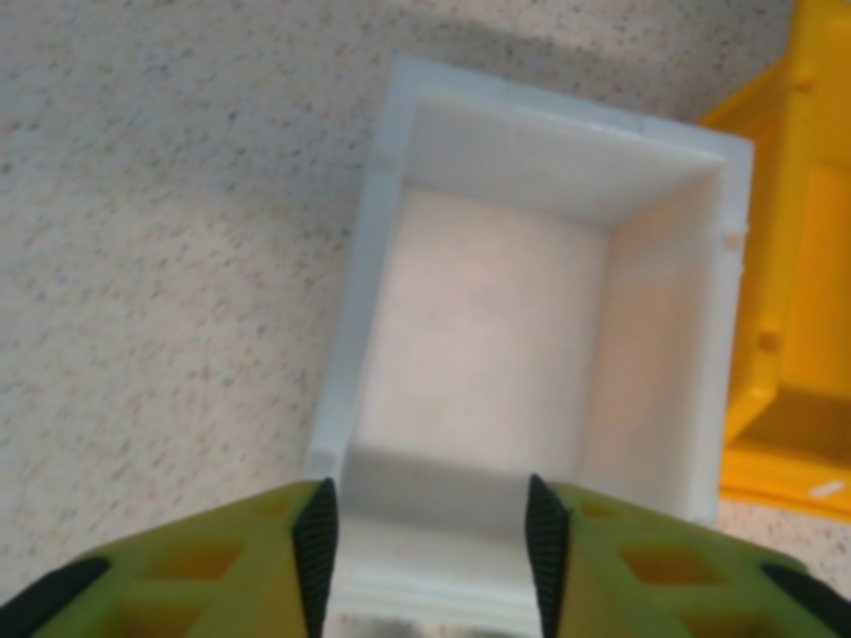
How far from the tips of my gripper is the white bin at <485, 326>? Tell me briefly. Roughly 0.141 m.
